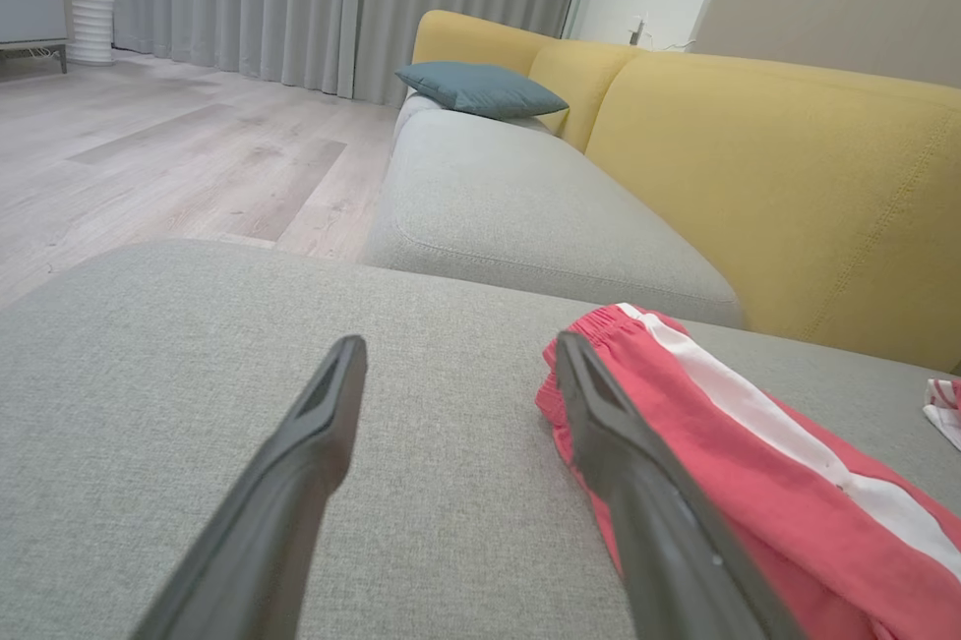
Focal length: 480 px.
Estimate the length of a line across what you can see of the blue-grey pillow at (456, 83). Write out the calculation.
Physical size ≈ 64.8 cm
Edge pixels: (397, 70), (567, 108)
Size in pixels = √((567 − 397)² + (108 − 70)²) = 174 px
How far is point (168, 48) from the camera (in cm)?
327.3
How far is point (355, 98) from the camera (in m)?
3.506
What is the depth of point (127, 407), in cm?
24.7
